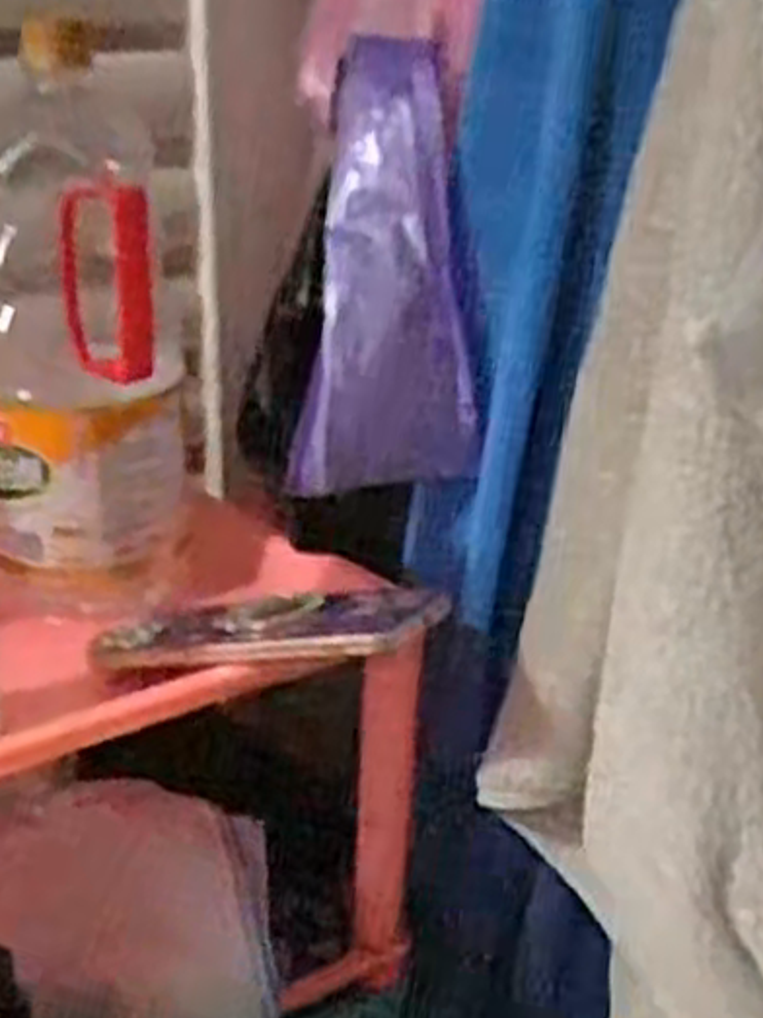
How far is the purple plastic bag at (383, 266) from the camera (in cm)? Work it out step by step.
Opposite edges: (421, 38), (369, 488)
Physical size ≈ 23.6 cm
Size in the image = √((421 - 369)² + (488 - 38)²) = 453 px
Focal length ≈ 1390 px
Depth = focal length · physical size / size in the image = 1390 · 23.6 / 453 = 72.4 cm
